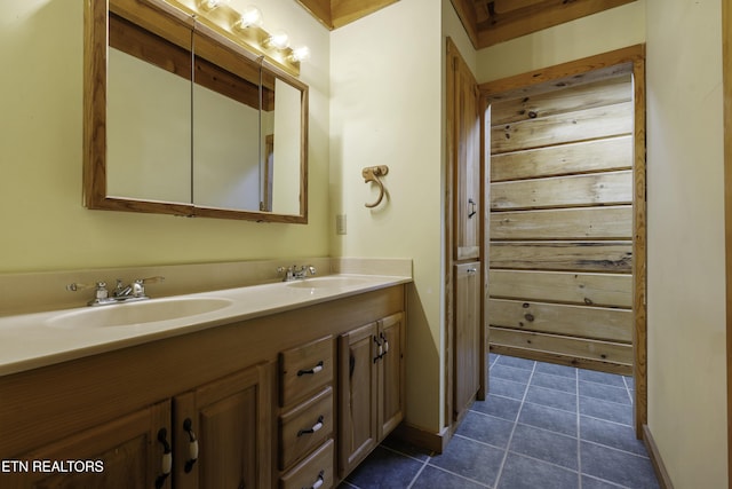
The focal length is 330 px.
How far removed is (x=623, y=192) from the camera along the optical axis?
2553mm

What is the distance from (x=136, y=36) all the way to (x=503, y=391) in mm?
2731

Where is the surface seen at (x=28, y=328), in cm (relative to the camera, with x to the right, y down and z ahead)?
(-75, 18, 73)

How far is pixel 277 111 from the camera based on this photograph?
1.67 meters

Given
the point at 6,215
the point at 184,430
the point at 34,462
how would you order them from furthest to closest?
the point at 6,215, the point at 184,430, the point at 34,462

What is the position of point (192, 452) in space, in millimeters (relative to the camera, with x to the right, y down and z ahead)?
(-400, 480, 756)

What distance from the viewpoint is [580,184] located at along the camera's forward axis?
8.91 ft

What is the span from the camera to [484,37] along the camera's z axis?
2137 millimetres

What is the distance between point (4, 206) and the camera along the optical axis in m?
0.89

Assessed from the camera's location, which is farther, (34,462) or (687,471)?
(687,471)

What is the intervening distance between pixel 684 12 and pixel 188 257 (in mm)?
2023

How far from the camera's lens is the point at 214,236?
4.56 ft

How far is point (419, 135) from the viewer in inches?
65.4

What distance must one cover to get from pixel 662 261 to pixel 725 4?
1.00 m

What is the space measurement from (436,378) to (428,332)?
0.74 ft

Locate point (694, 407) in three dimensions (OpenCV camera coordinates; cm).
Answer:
(107, 53, 107)

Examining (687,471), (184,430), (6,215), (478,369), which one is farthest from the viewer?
(478,369)

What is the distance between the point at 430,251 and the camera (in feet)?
5.35

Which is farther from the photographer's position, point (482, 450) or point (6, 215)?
point (482, 450)

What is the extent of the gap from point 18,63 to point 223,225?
0.75 meters

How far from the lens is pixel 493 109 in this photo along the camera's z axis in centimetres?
306

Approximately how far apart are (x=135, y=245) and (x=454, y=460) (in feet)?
5.37

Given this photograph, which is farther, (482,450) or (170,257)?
(482,450)
